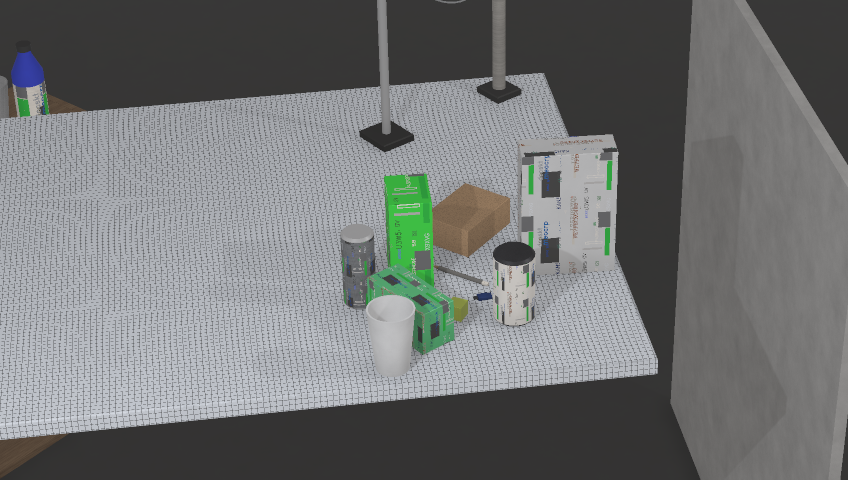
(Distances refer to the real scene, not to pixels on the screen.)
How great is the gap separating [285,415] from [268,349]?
4.121 ft

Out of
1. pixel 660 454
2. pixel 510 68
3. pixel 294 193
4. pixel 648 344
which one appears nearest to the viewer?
pixel 648 344

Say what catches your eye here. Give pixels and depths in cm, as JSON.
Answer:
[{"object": "block", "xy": [460, 308], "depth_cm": 314.7}, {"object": "can", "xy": [357, 263], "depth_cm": 314.4}]

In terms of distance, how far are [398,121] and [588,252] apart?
0.606 m

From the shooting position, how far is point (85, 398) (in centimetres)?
301.5

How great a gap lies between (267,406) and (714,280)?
1175 millimetres

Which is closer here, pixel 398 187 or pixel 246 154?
pixel 398 187

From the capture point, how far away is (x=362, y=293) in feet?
10.417

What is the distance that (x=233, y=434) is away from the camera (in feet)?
14.093

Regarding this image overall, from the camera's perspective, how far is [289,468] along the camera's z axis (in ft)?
13.761

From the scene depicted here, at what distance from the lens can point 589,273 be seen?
3.269 metres

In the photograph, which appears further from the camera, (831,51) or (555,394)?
(831,51)

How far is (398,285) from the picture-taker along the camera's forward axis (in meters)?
3.118

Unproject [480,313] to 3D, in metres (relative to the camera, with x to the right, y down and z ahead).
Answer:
(0.090, 0.117, 3.180)

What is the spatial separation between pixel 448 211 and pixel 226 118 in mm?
594

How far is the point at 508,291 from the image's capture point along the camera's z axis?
3.108m

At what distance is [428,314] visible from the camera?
10.028 feet

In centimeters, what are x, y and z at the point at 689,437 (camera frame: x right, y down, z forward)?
(55.7, 41.4, 420.0)
